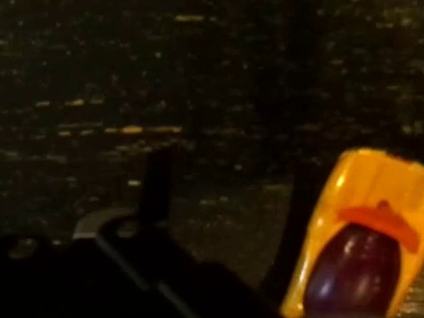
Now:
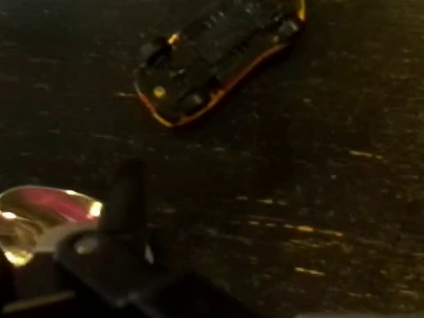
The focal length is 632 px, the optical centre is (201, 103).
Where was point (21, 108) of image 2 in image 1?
out of view
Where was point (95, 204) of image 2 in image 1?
out of view
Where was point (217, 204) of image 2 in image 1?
[12, 118]
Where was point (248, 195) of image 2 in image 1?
[50, 99]
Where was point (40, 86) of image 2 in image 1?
out of view
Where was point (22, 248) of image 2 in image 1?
out of view
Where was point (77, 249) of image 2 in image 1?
on the gripper
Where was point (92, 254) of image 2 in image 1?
on the gripper
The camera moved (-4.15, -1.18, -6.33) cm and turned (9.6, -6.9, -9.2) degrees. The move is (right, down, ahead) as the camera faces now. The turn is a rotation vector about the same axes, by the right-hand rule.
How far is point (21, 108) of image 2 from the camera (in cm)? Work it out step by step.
Same point in image 1: out of view, so can't triangulate
Depth ≈ 26.9 cm
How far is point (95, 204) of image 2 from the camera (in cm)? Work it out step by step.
Same point in image 1: out of view, so can't triangulate
Depth ≈ 24.0 cm
